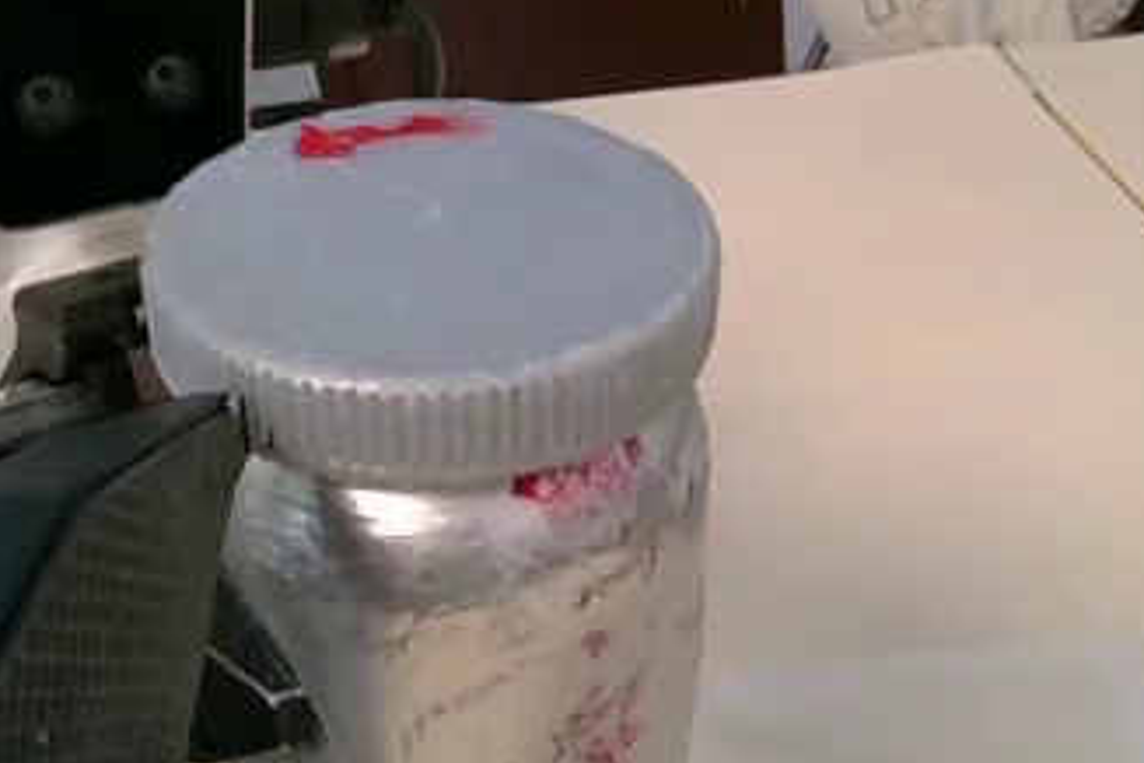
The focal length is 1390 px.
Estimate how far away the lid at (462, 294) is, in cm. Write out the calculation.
Physical span ~ 4.8 cm
Opposite edges: (148, 294), (715, 294)
Apparent span = 715 - 148 = 567 px
Distance = focal length * physical span / apparent span = 1390 * 4.8 / 567 = 11.8 cm
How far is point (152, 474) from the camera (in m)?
0.082
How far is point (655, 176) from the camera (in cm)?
13.8
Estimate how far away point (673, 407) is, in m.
0.121
